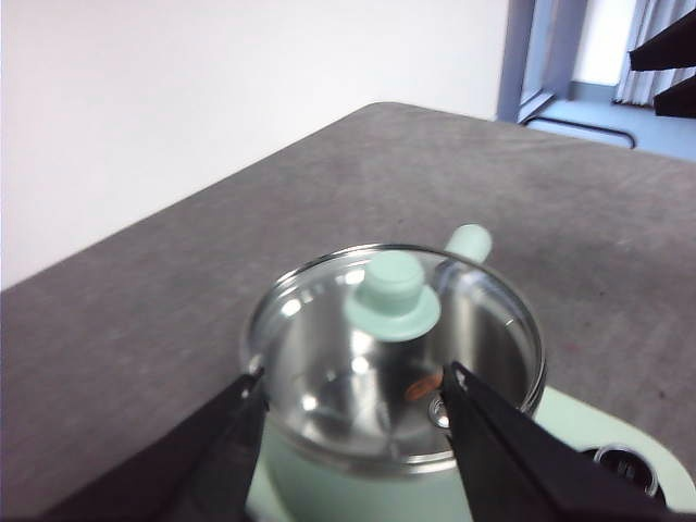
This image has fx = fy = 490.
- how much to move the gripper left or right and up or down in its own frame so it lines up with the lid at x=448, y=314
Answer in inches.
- 2.3 inches right, 2.8 inches down.
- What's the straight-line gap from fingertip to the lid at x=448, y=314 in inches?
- About 7.9 inches.
